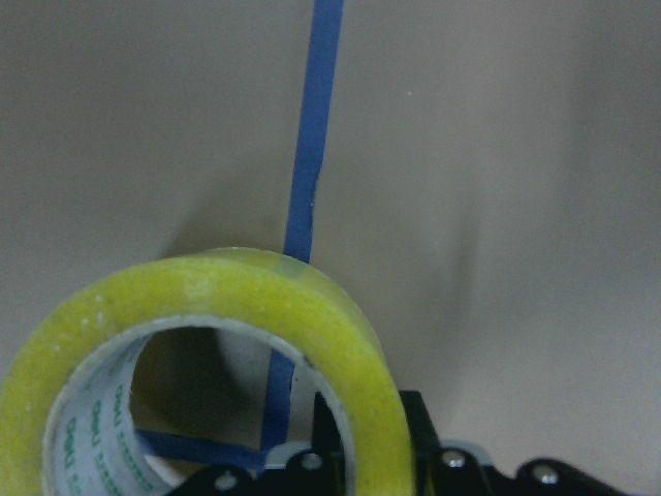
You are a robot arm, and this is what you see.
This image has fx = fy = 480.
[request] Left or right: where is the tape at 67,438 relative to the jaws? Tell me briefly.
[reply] Relative to the gripper, the tape at 67,438 is on the left.
